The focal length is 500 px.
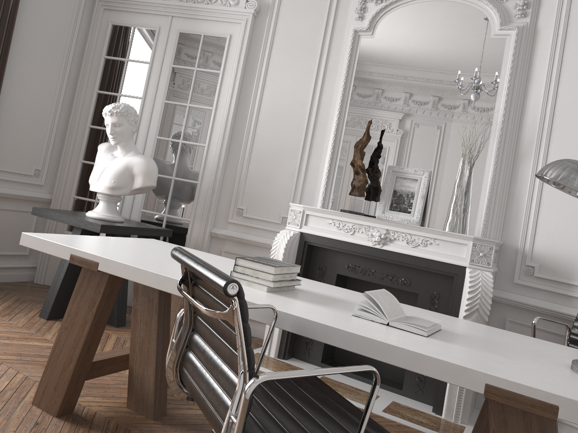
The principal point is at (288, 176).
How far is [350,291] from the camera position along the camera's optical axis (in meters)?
2.45

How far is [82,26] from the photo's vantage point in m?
4.75

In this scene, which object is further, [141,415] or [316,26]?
[316,26]

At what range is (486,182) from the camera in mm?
3535

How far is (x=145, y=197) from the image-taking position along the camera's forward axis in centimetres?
444

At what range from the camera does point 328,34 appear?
4.30 m

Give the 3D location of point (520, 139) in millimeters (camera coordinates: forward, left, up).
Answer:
(3521, -1635, 258)

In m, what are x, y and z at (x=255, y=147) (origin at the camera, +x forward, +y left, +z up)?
(4.34, 0.29, 0.25)

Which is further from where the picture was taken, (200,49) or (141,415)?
(200,49)

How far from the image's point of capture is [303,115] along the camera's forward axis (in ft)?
14.0

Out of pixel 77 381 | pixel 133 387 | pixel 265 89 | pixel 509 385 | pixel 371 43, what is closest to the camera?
pixel 509 385

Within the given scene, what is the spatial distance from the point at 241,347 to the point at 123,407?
169 centimetres

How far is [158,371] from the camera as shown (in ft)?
7.85

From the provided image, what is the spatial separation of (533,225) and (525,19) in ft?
4.86

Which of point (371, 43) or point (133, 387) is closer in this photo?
point (133, 387)

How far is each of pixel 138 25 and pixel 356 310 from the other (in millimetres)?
3751

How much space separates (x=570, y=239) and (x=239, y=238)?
8.07 ft

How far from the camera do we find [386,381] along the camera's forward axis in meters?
3.58

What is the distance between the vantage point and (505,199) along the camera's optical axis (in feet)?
11.5

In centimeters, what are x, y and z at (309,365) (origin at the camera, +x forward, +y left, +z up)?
(364, -15, -138)

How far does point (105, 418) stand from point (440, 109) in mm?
2960

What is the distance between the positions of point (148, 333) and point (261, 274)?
0.79 m

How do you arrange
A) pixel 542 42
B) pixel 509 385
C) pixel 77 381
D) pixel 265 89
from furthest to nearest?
pixel 265 89
pixel 542 42
pixel 77 381
pixel 509 385
